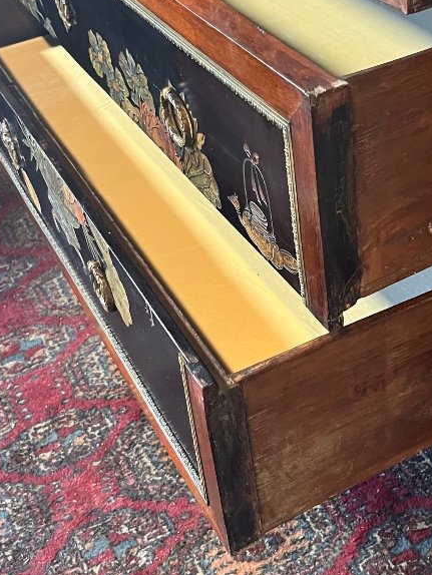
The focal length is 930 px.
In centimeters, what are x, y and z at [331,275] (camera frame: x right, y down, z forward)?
(7, -1, 60)

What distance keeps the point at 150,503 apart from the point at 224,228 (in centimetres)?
38

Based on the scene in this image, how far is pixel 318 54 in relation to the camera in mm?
630

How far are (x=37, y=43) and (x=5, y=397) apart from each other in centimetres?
48

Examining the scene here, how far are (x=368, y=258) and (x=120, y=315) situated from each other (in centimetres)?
33

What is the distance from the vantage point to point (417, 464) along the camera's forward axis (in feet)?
3.52

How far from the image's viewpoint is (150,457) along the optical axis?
115 centimetres

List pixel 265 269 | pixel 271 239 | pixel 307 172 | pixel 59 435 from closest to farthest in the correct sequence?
pixel 307 172 → pixel 271 239 → pixel 265 269 → pixel 59 435

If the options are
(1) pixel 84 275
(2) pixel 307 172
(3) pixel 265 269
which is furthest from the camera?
(1) pixel 84 275

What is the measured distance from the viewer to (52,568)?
3.39 ft

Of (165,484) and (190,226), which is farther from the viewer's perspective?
(165,484)

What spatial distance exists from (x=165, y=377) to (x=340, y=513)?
1.29 feet

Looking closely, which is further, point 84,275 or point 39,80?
point 39,80

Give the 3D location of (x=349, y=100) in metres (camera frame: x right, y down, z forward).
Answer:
(0.08, -0.11, 0.52)

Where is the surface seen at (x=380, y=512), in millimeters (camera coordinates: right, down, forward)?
(181, 247, 1025)

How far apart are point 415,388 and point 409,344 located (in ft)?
0.15

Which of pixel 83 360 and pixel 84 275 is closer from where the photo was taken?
pixel 84 275

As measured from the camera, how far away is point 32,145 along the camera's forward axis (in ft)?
3.27

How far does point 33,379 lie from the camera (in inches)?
51.0

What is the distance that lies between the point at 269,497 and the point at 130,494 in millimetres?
452

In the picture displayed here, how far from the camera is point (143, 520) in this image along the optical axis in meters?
1.07

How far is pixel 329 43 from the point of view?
0.65 meters

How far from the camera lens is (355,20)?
2.23 feet
